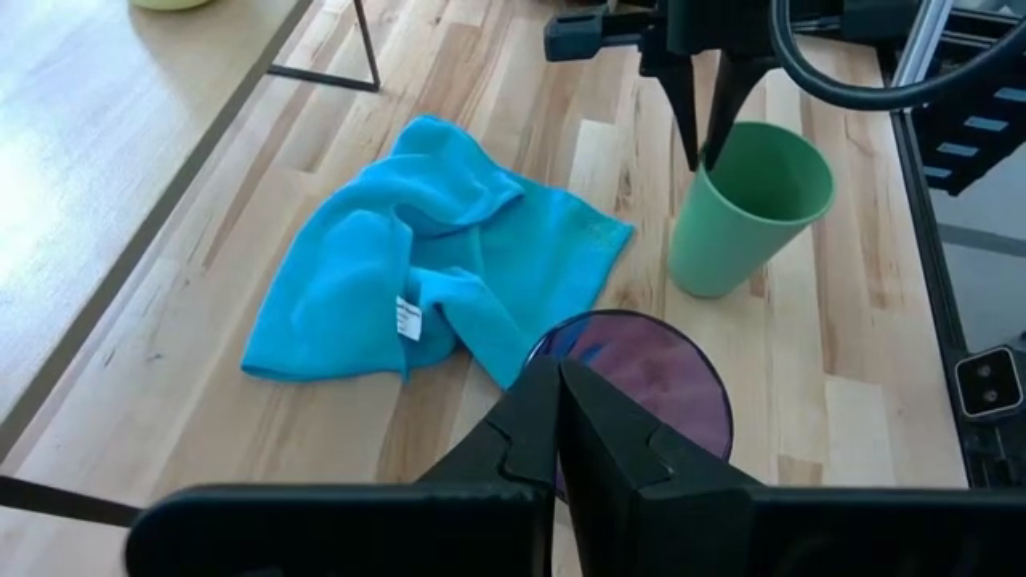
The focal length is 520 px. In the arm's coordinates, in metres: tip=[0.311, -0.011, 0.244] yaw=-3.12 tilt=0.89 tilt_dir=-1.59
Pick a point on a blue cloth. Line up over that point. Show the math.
Blue cloth: pixel (443, 233)
Spot straight below the gripper: (515, 530)
Error right in the image: about -0.057 m
Error up in the image: about 0.211 m
Image right, in the arm's axes = (cos(yaw), sin(yaw)) = (cos(-3.12), sin(-3.12)) = (-1.000, -0.022)
Image up, in the arm's axes = (-sin(yaw), cos(yaw)) = (0.022, -1.000)
Move = error right * image right + error up * image up = -0.057 * (-1.000, -0.022) + 0.211 * (0.022, -1.000) = (0.062, -0.210) m
New position = tip + move = (0.311, -0.011) + (0.062, -0.210) = (0.373, -0.221) m
Distance to move = sqrt(0.062^2 + (-0.210)^2) = 0.219 m
Already lined up (within 0.02 m)? 0.219 >= 0.02, so no
